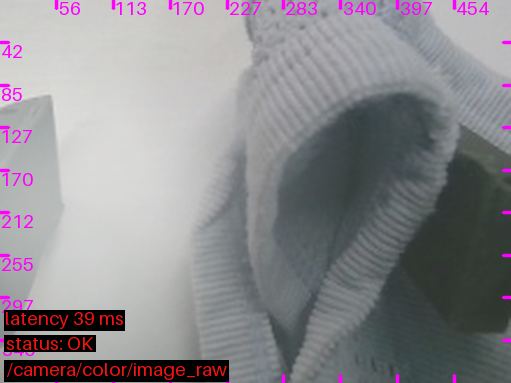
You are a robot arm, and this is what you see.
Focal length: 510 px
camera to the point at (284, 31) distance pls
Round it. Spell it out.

three inches

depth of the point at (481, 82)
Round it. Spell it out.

five inches

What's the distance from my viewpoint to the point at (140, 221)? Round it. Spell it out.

four inches

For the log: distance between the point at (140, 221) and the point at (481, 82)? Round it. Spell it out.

four inches

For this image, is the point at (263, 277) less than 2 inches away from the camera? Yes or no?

no

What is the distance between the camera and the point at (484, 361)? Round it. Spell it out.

four inches

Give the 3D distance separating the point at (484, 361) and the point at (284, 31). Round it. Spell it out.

three inches

